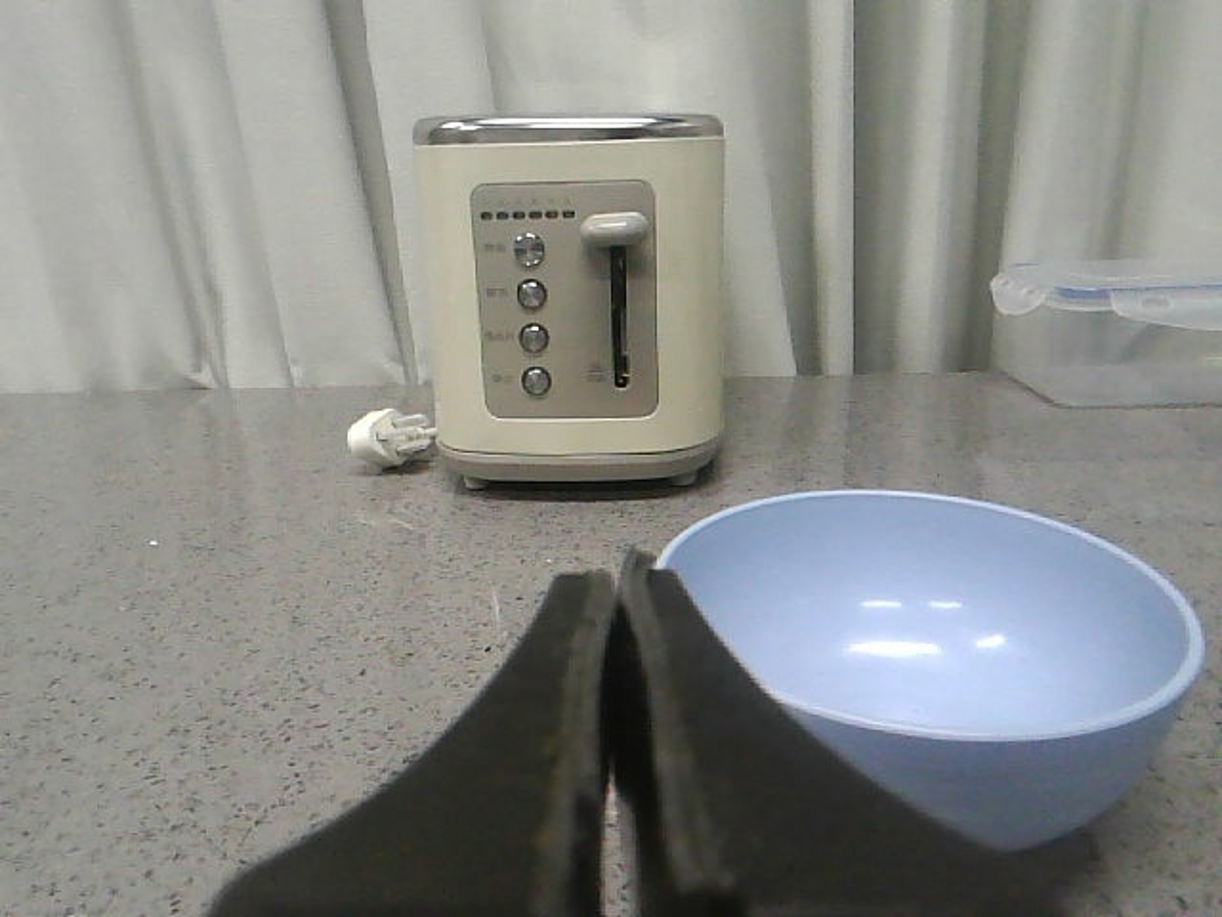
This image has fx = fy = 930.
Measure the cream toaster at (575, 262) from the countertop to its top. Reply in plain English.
The cream toaster at (575, 262) rises 17.5 cm from the countertop.
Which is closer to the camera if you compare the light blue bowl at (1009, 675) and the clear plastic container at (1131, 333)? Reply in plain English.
In the depth comparison of the light blue bowl at (1009, 675) and the clear plastic container at (1131, 333), the closer one is the light blue bowl.
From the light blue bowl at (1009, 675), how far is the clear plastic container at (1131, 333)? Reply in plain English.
The distance from the light blue bowl at (1009, 675) to the clear plastic container at (1131, 333) is 36.9 cm.
